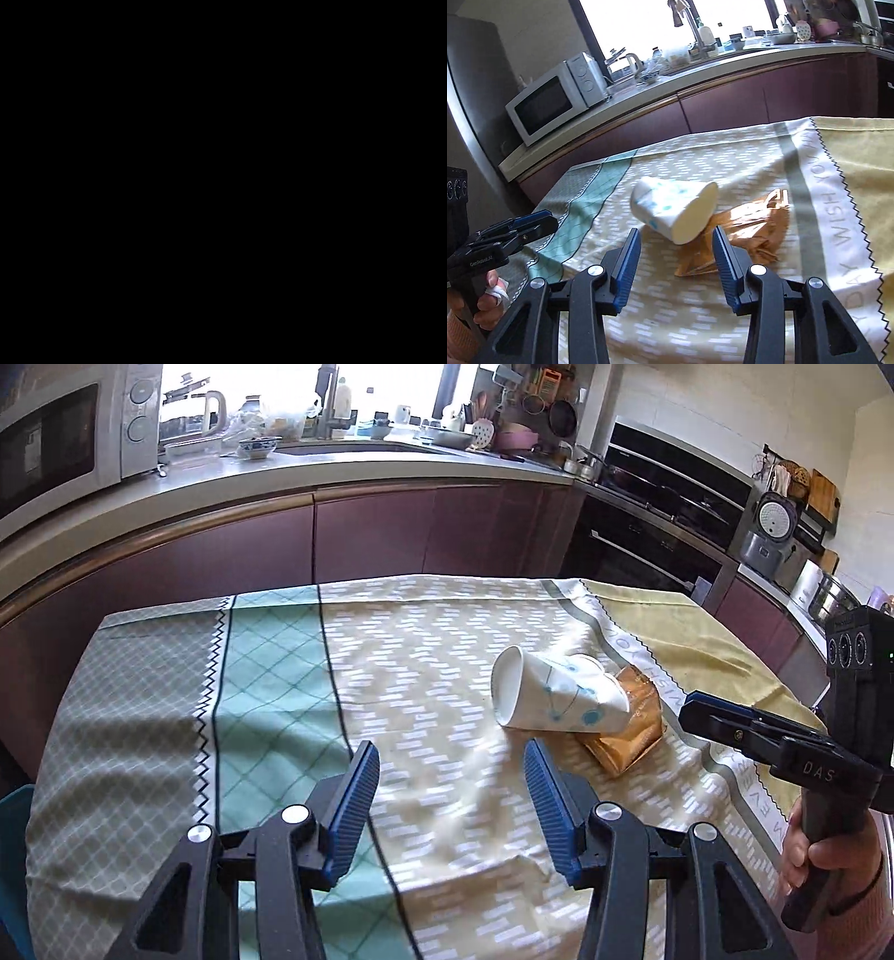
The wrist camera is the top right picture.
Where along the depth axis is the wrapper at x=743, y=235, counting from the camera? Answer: 0.152 m
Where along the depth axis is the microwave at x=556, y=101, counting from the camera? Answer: 0.715 m
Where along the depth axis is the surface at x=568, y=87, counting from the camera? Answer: 0.685 m
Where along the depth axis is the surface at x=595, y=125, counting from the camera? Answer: 0.629 m
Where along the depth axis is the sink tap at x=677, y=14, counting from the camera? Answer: 0.725 m
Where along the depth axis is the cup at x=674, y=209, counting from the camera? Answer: 0.177 m
